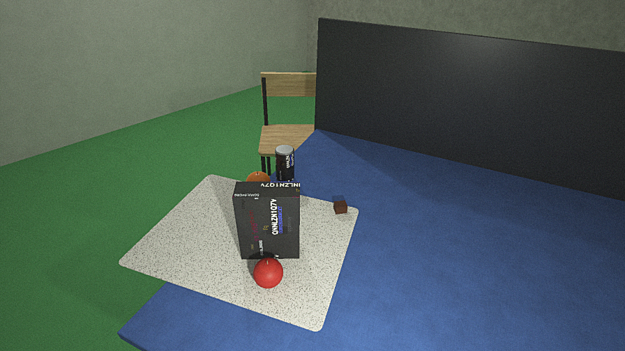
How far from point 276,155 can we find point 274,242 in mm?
351

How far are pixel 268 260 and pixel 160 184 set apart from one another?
2060 mm

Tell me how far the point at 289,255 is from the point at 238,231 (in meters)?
0.15

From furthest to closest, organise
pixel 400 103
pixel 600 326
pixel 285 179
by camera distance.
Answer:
pixel 400 103, pixel 285 179, pixel 600 326

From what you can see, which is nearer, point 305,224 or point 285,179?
point 305,224

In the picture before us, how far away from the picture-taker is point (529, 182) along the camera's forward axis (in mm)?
1171

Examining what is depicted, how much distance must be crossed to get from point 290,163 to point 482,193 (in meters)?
0.67

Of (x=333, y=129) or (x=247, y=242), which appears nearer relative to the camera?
(x=247, y=242)

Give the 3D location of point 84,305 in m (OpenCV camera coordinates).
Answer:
(-1.185, 0.677, 1.654)

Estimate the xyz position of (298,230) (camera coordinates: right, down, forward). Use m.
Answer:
(-0.035, 0.135, 0.786)

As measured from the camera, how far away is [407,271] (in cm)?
82.9

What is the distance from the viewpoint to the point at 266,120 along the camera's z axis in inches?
92.04

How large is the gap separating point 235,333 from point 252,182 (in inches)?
13.13

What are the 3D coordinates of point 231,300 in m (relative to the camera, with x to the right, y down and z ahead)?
(-0.190, 0.293, 0.744)

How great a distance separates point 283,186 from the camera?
75.4cm

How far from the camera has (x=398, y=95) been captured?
1225 mm

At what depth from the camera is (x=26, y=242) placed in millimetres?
1986

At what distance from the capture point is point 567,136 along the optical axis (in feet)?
3.49

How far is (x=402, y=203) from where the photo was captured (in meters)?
1.05

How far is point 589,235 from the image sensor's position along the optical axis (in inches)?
37.59

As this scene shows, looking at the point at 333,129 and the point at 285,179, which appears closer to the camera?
the point at 285,179

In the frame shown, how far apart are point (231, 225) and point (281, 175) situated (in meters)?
0.25

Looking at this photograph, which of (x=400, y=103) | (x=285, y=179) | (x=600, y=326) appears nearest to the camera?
(x=600, y=326)
